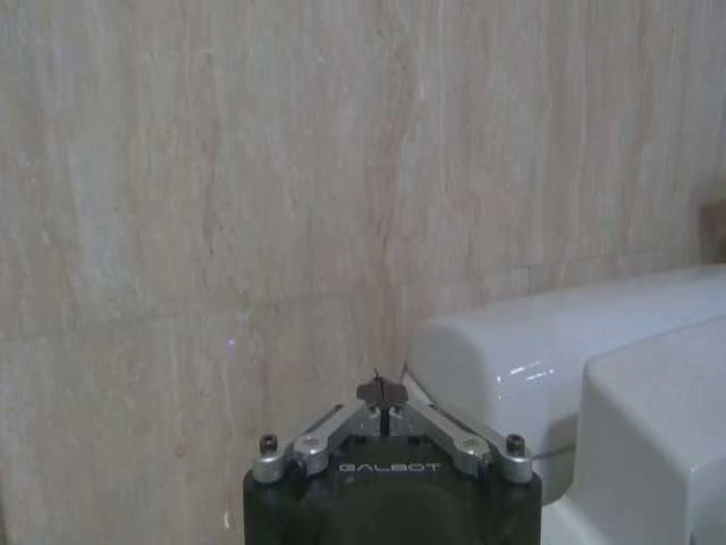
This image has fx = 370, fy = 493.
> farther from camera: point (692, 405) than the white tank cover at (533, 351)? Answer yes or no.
No
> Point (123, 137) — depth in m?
0.301 metres
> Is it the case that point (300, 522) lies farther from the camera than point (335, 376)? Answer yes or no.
No
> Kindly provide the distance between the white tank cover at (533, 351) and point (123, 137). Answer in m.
0.355 metres
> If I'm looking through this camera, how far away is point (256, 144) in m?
0.338 metres
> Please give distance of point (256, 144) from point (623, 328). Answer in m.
0.341 metres
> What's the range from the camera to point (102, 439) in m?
0.314 metres
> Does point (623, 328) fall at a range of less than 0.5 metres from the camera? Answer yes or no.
Yes
